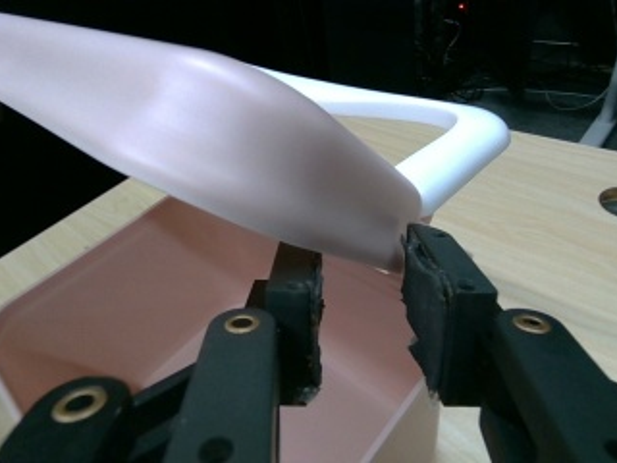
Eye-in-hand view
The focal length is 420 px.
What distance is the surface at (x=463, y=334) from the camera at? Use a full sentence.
From the viewpoint of this photo, the surface at (x=463, y=334) is 2.9 inches away.

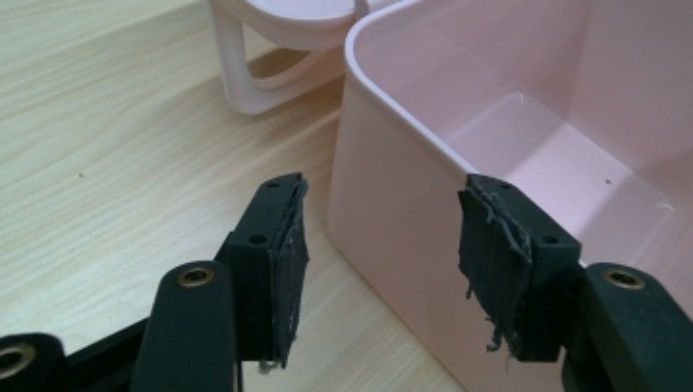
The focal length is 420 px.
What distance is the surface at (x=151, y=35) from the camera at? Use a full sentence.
From the viewpoint of this photo, the surface at (x=151, y=35) is 12.3 inches away.

